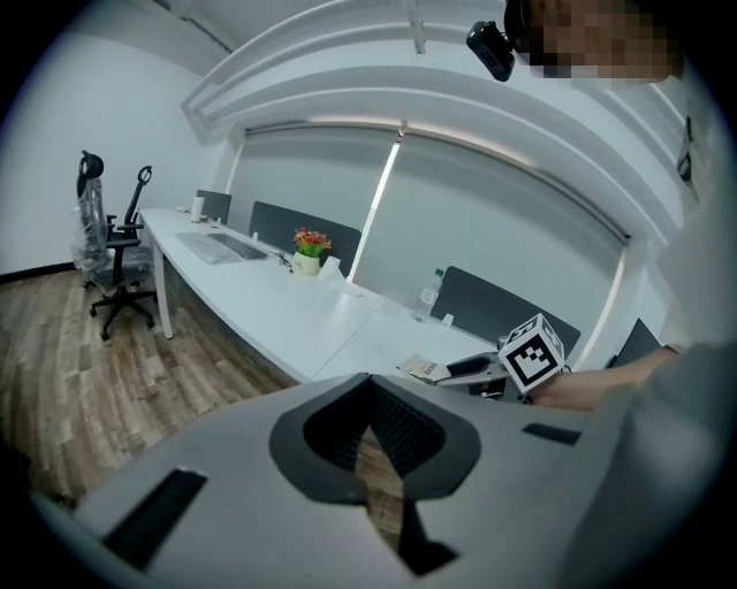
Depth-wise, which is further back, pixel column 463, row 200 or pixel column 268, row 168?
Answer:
pixel column 268, row 168
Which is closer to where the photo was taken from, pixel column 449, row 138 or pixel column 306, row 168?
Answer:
pixel column 449, row 138
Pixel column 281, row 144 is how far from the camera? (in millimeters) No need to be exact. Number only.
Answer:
1174
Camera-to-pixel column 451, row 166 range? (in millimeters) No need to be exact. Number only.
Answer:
830
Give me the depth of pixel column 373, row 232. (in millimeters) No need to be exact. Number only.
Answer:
1055
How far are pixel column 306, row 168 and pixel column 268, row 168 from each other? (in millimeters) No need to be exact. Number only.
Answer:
470
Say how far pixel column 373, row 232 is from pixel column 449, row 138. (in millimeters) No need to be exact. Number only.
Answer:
760
